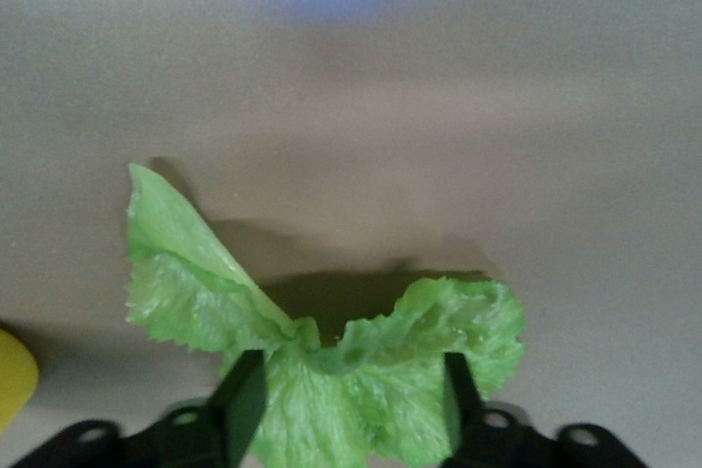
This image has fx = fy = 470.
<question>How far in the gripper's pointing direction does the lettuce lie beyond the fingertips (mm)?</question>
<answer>18 millimetres</answer>
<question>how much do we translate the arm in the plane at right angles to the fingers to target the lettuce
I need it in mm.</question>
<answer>1 millimetre to the left, 19 millimetres down</answer>
